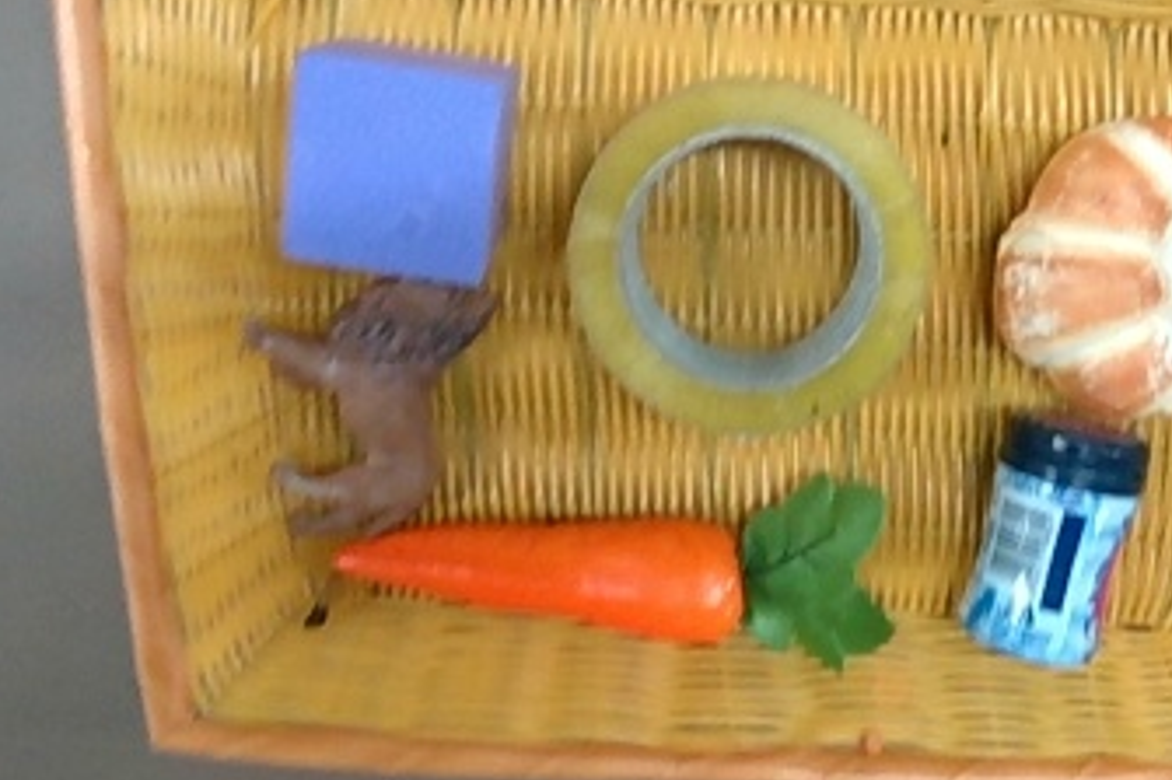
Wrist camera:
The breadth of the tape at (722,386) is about 11.0cm.
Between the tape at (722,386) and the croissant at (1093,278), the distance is 12.0cm.
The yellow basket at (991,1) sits 43.3cm from the camera.
